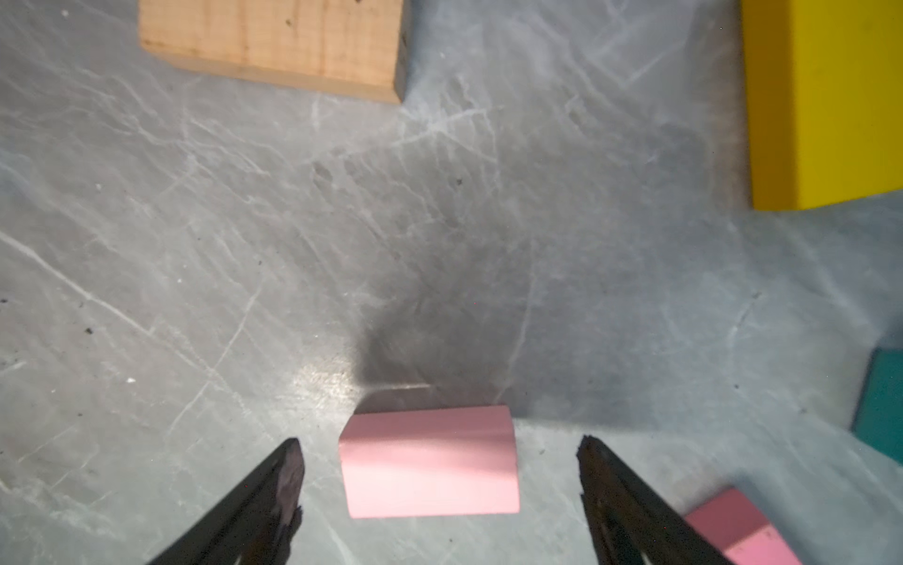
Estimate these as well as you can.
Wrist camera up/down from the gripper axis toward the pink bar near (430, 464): Down
